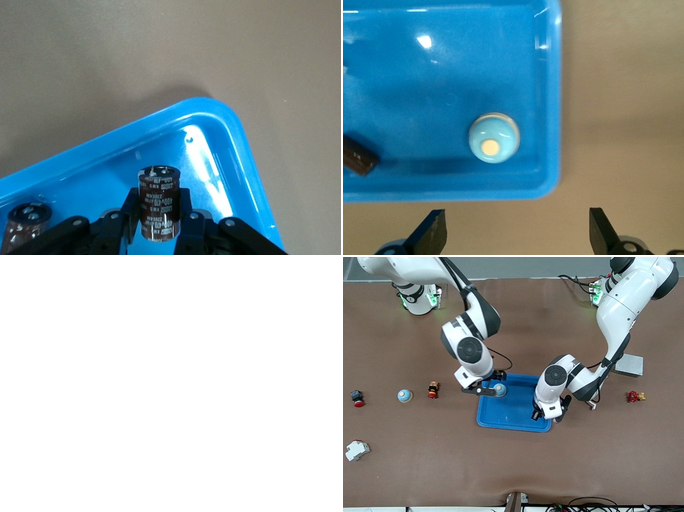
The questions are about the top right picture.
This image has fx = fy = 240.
What's the horizontal offset of the dark cylindrical capacitor at pixel (354,153) from the tool tip in this view? About 217 millimeters left.
Distance of the dark cylindrical capacitor at pixel (354,153) from the lens? Depth: 310 millimeters.
